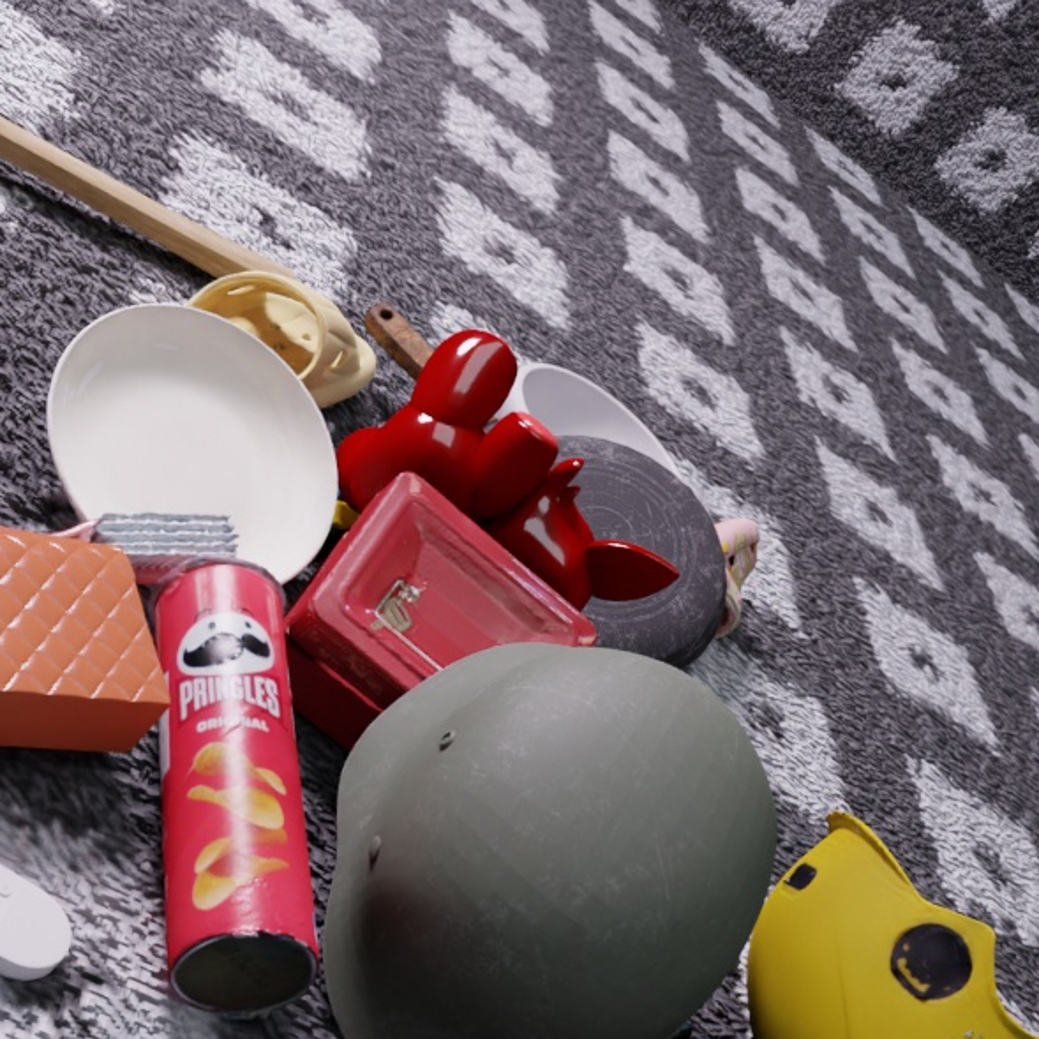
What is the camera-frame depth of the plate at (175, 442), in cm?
93.5
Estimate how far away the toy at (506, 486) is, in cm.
100.1
